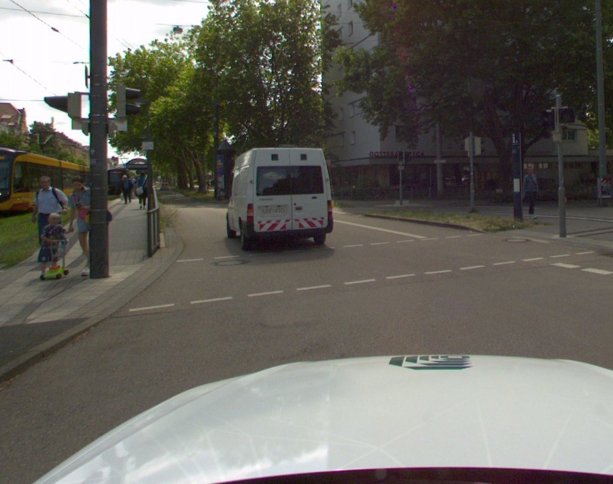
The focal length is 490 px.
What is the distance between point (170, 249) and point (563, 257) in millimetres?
9115

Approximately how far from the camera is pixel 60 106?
8.69 metres

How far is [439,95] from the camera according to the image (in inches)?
981

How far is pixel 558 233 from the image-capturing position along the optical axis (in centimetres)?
1176

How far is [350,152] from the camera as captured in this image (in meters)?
50.1

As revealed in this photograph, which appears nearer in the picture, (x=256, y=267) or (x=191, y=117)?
(x=256, y=267)

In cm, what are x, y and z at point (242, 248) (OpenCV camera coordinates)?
(-141, 10, 1287)

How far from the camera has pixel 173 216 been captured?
1801 centimetres

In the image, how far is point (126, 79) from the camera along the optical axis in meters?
57.7

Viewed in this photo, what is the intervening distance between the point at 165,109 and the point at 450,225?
136ft

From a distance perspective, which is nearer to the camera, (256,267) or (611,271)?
(611,271)

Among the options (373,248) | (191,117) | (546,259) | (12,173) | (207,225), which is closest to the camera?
(546,259)

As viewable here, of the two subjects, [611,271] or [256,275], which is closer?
[611,271]

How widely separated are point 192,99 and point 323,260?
4358cm

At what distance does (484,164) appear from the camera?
152ft

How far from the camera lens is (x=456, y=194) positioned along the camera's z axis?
38.8m

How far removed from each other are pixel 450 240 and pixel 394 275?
425 centimetres

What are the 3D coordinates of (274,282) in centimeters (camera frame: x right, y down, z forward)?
(-41, 61, 829)

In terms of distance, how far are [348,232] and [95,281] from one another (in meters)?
7.46

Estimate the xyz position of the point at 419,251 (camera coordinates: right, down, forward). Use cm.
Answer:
(247, 21, 1056)

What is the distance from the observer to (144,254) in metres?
12.7

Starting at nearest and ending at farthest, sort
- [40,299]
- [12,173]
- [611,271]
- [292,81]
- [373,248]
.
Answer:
[611,271]
[40,299]
[373,248]
[12,173]
[292,81]

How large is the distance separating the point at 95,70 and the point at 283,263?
4.59 m
